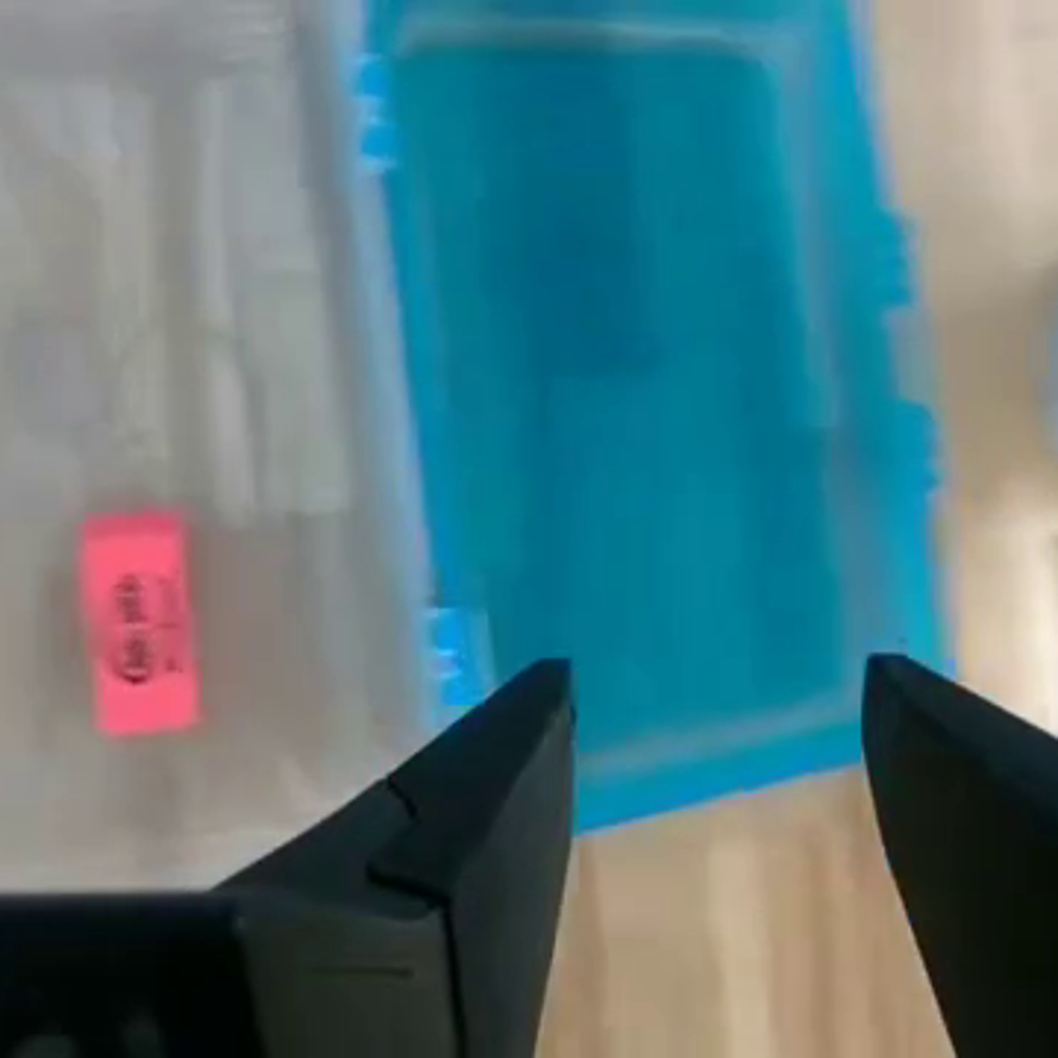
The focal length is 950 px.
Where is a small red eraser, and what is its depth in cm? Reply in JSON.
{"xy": [133, 556], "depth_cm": 21.5}
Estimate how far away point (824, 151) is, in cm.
27.6
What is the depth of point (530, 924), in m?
0.08
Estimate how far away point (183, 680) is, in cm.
21.8
